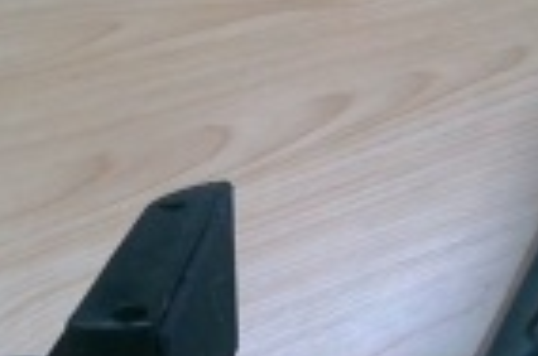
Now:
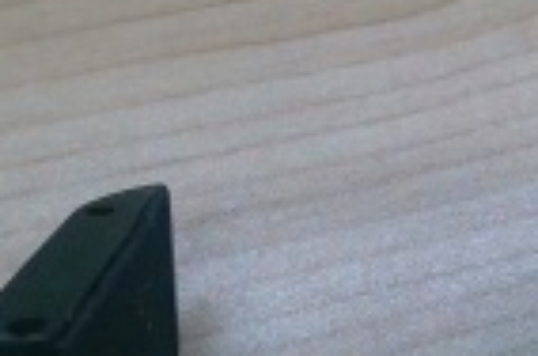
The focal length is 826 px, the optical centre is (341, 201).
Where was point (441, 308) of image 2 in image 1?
out of view
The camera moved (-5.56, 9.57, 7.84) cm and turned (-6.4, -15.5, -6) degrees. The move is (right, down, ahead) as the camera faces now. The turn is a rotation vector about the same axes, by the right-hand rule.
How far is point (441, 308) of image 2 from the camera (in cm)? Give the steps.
In image 1: out of view, so can't triangulate
Depth ~ 11.5 cm
